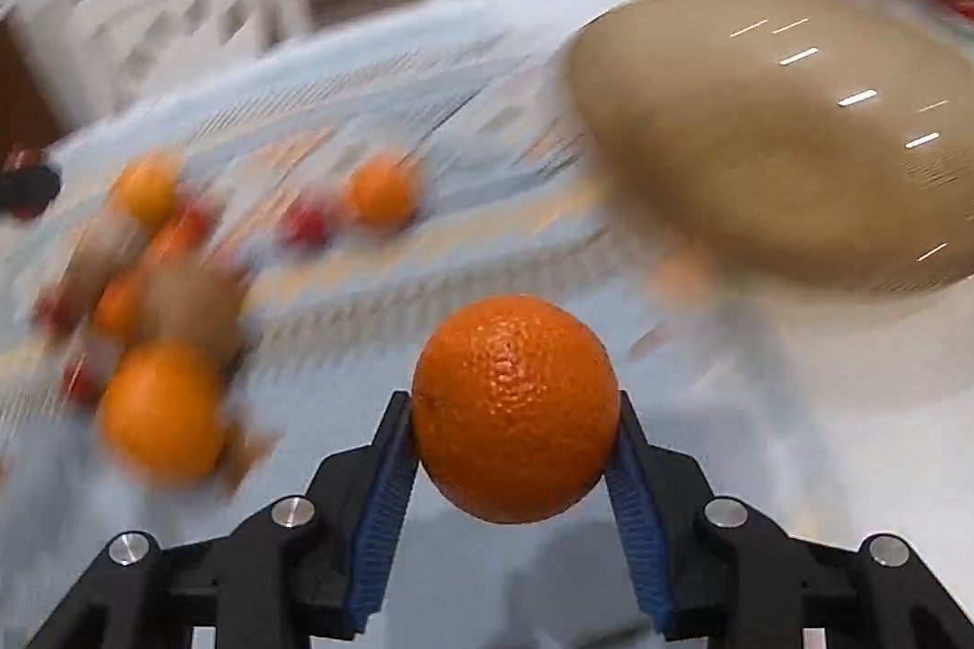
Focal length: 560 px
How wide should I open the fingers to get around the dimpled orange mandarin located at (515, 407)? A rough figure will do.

approximately 0.04 m

